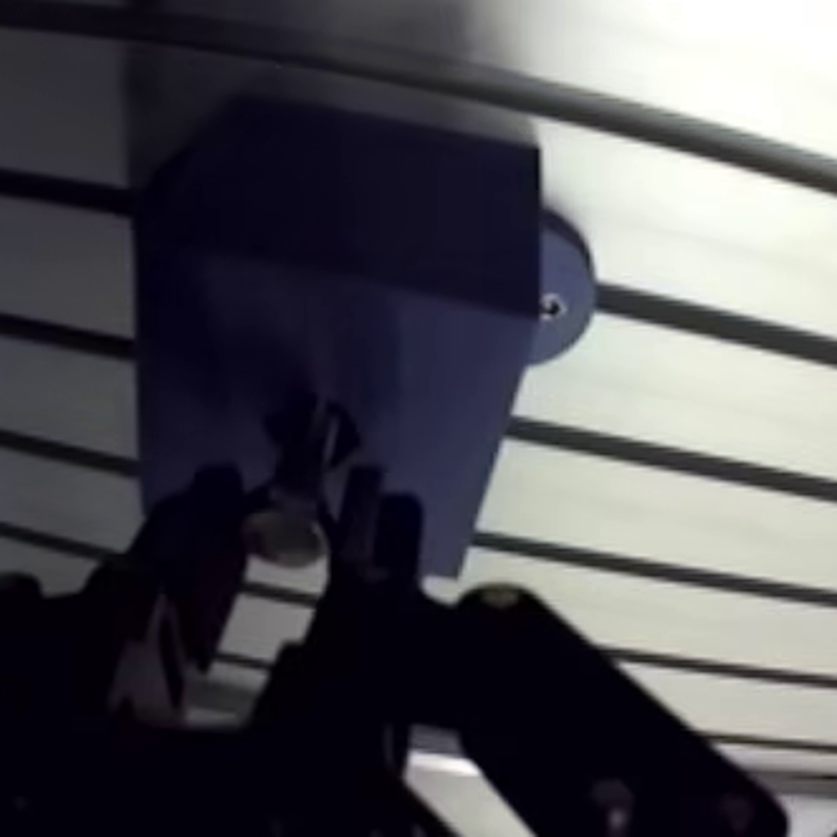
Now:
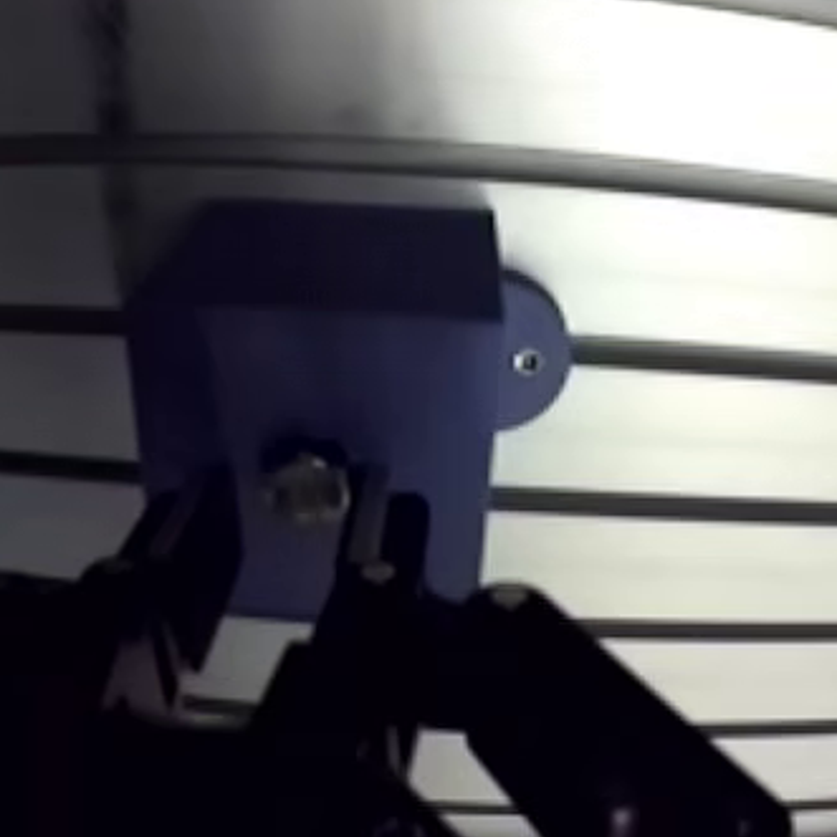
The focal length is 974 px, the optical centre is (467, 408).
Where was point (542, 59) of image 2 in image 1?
[622, 2]
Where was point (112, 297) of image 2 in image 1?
[122, 178]
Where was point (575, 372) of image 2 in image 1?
[597, 318]
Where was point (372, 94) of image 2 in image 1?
[431, 10]
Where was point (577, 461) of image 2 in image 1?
[586, 402]
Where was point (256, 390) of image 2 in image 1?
[269, 342]
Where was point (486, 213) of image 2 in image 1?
[532, 150]
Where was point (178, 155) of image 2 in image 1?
[210, 40]
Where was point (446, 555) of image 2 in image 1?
[442, 519]
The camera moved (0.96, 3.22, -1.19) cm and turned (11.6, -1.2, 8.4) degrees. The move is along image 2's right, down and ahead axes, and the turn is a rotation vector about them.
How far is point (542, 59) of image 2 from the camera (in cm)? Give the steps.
Same point in image 1: (622, 2)
Lens distortion: too large to triangulate
Estimated depth: about 22.3 cm
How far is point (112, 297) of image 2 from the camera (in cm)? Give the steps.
Same point in image 1: (122, 178)
Lens distortion: too large to triangulate
Estimated depth: about 25.3 cm
